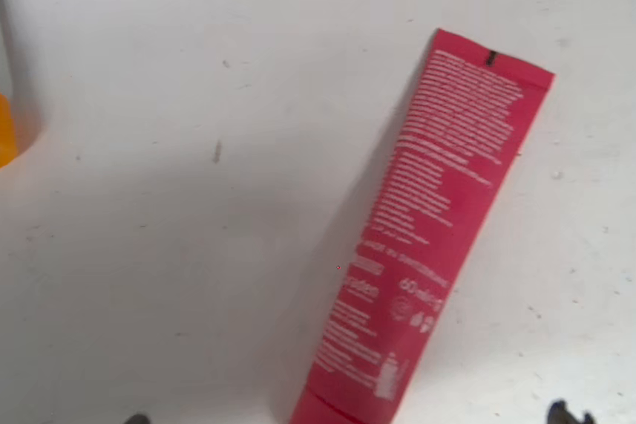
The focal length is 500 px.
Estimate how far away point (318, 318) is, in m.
0.172
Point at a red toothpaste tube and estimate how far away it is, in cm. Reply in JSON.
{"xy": [477, 96], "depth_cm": 17.7}
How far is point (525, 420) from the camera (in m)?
0.166
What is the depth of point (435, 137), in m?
0.171
